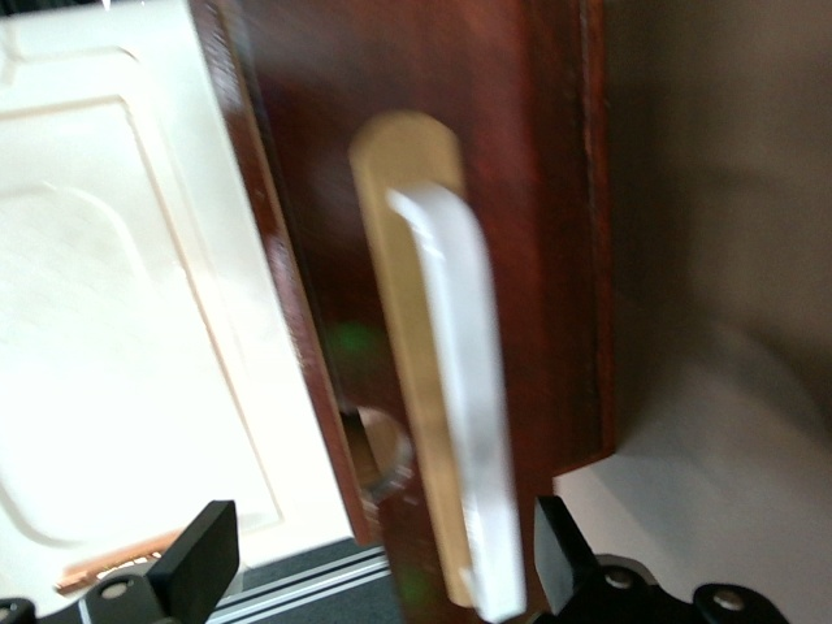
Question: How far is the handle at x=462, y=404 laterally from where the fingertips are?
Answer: right: 25mm

